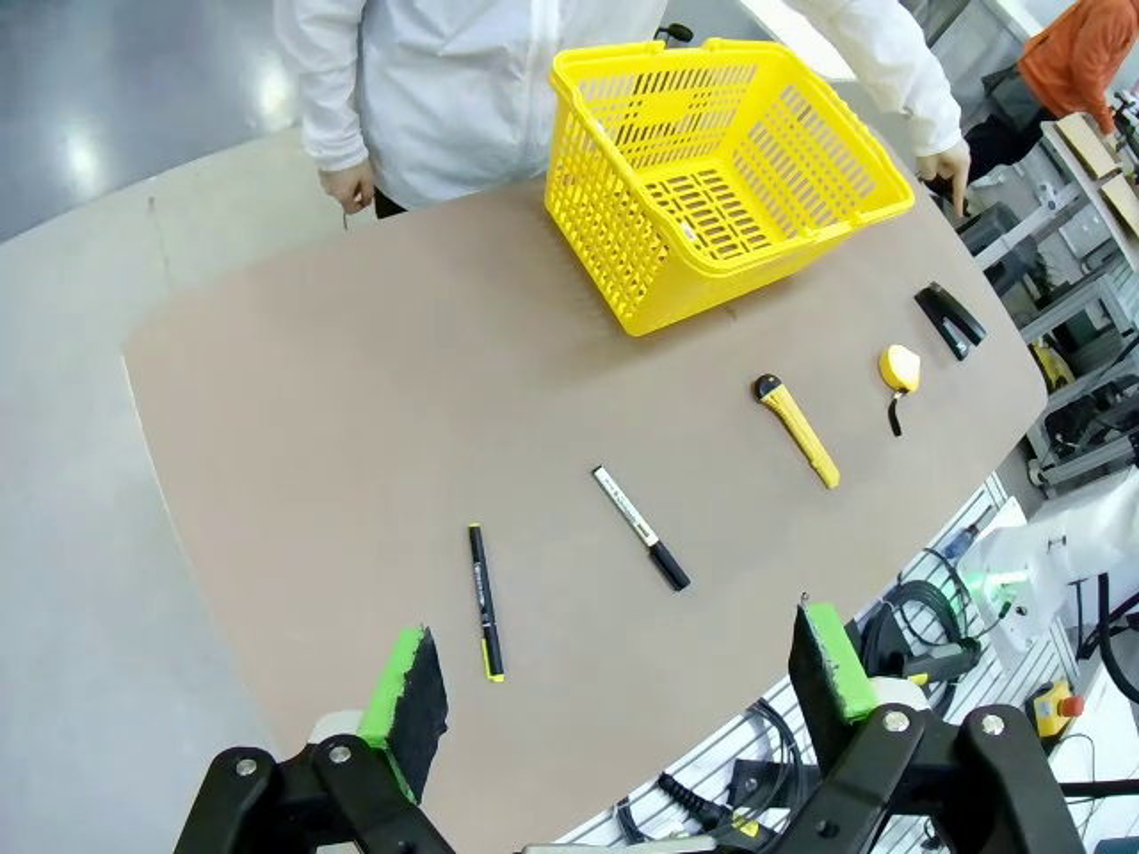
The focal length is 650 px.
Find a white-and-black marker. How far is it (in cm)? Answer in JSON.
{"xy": [659, 552], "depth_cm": 57.6}
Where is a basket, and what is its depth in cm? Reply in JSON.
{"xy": [714, 168], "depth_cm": 77.9}
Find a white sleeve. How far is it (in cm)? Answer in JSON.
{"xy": [317, 31], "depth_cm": 51.6}
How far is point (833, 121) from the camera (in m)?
0.634
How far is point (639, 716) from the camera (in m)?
0.528
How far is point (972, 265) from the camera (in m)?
0.923
